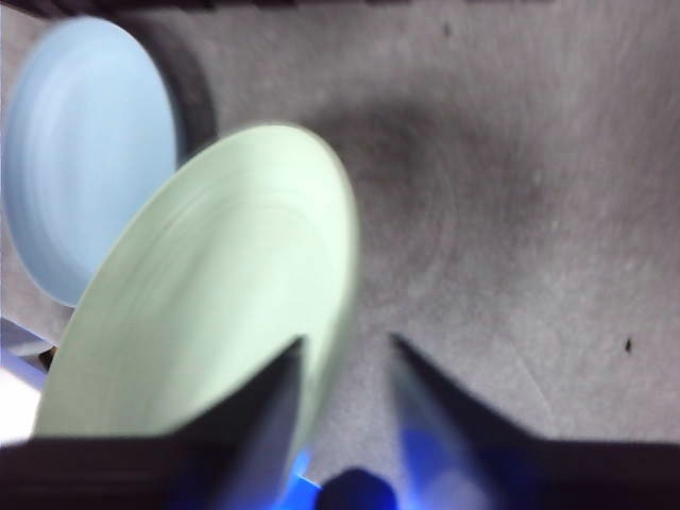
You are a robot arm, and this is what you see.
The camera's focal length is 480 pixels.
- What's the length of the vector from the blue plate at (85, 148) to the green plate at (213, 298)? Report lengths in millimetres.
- 225mm.
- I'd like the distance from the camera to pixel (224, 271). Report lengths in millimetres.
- 226mm.
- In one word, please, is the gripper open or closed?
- Open
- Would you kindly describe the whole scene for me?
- A pale green plate and a light blue one can be seen on the left side of the view, over a greyish surface. Dark, blurry gripper fingers reach in from the bottom edge, with some bright blue showing near them. Most of the surface on the right is bare.
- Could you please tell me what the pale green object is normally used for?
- It is a plate, which is normally used for serving or holding food.
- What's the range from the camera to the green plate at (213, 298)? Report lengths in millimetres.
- 226mm.
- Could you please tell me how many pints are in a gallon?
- Eight pints
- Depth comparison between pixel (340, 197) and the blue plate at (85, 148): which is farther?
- The blue plate at (85, 148).
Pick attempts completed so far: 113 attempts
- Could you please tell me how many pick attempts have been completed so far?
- So far, 113 pick attempts have been completed.
